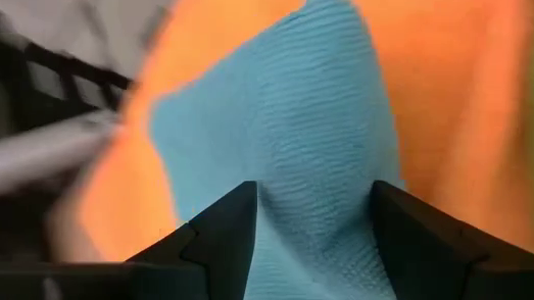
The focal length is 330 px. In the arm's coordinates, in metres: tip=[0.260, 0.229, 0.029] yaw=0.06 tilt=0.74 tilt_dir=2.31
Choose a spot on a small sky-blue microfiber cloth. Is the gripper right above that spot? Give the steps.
Small sky-blue microfiber cloth: at (291, 126)
Going straight down, the gripper lands at: (318, 192)
Gap right in the picture ≈ -0.004 m
Gap up in the picture ≈ 0.020 m
Picture right, in the arm's axes = (cos(yaw), sin(yaw)) = (cos(0.06), sin(0.06)) = (0.998, 0.060)
Picture up, in the arm's axes = (-sin(yaw), cos(yaw)) = (-0.060, 0.998)
Move = gap right × picture right + gap up × picture up = -0.004 × (0.998, 0.060) + 0.020 × (-0.060, 0.998) = (-0.005, 0.020) m
New position = tip + move = (0.260, 0.229) + (-0.005, 0.020) = (0.255, 0.249) m
Length of the move = √((-0.005)² + 0.020²) = 0.021 m
Lined up (within 0.02 m)? 0.021 ≥ 0.02, so no
